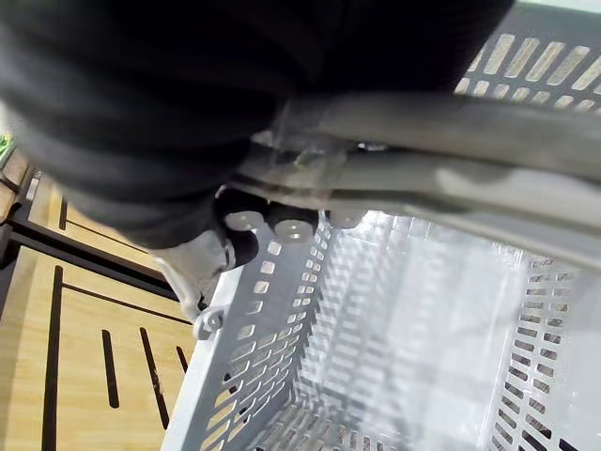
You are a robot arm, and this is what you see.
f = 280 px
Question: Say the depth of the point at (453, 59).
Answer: 0.061 m

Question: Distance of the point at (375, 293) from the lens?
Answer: 0.318 m

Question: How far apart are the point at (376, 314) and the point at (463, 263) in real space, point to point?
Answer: 0.105 m

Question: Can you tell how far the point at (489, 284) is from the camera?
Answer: 0.291 m

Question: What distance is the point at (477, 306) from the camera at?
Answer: 0.291 m

